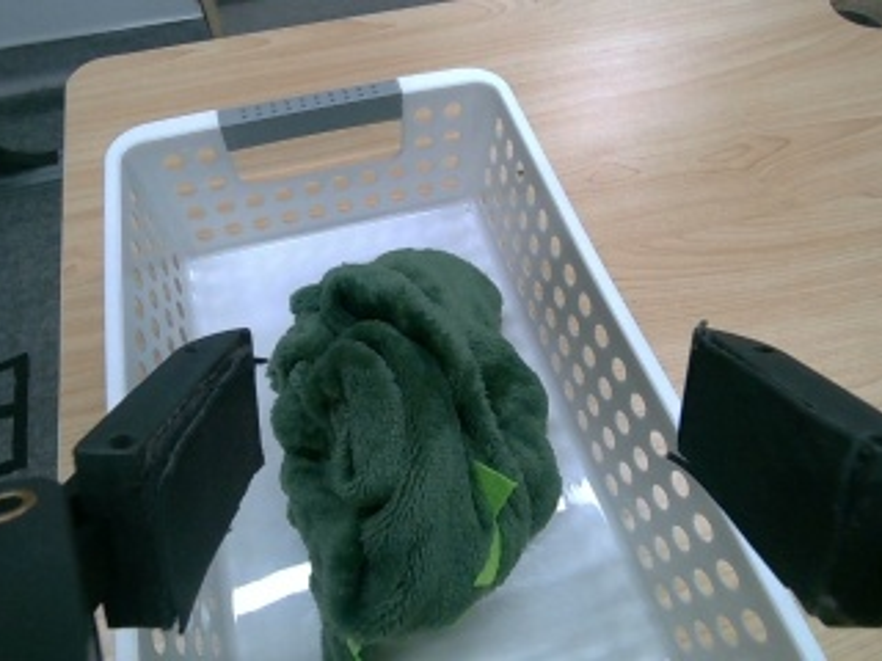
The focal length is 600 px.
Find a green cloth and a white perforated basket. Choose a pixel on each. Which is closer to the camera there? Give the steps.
Green cloth: pixel (423, 483), depth ~ 15.7 cm
White perforated basket: pixel (640, 585), depth ~ 22.4 cm
Compare the depths: 15.7 < 22.4
Closer to the camera: green cloth
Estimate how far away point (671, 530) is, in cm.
19.8
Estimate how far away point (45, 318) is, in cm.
99.0
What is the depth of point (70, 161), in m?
0.34
